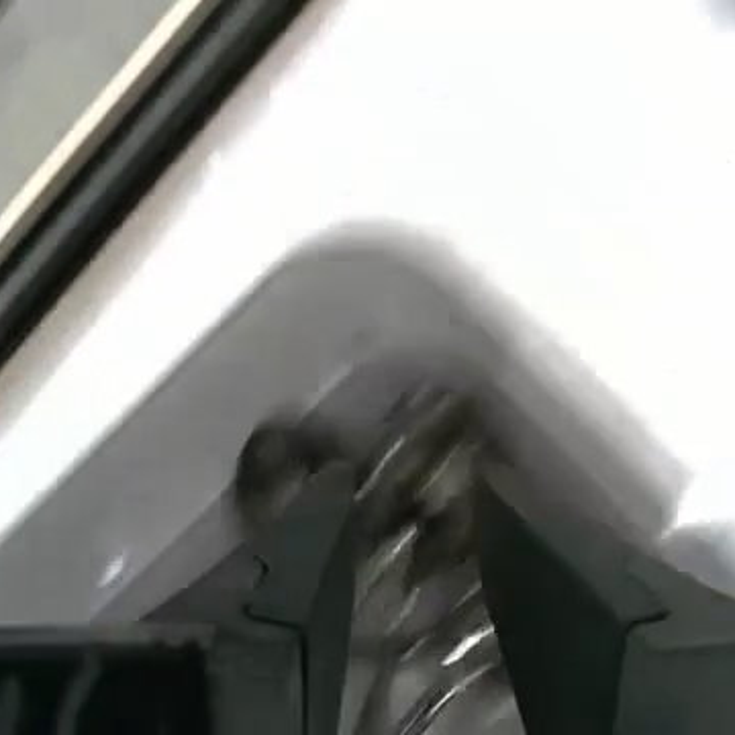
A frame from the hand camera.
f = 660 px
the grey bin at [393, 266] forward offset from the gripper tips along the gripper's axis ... 11.8 centimeters
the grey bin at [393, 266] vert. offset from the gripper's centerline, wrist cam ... Up 1.4 centimeters
